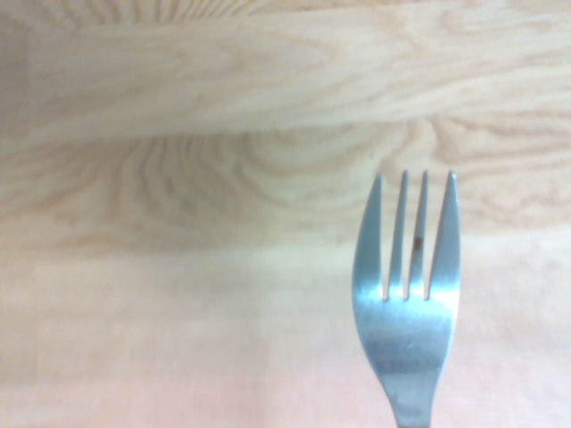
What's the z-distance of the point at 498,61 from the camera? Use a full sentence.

The point at 498,61 lies at roughly 22.1 cm from the camera.

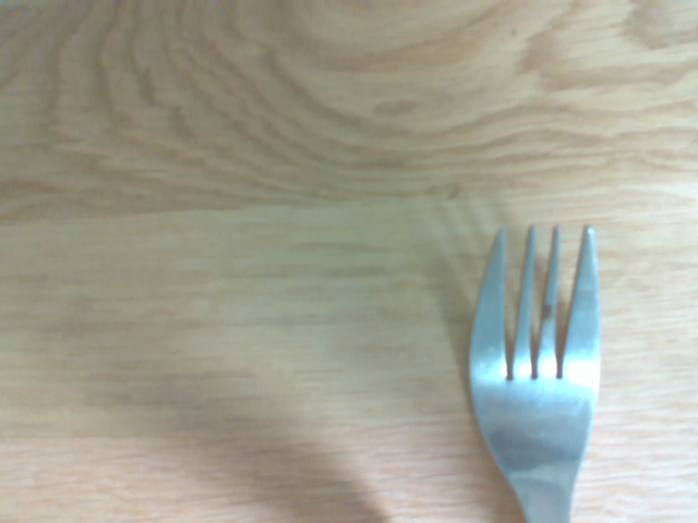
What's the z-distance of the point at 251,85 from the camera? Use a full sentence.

The point at 251,85 lies at roughly 14.9 cm from the camera.

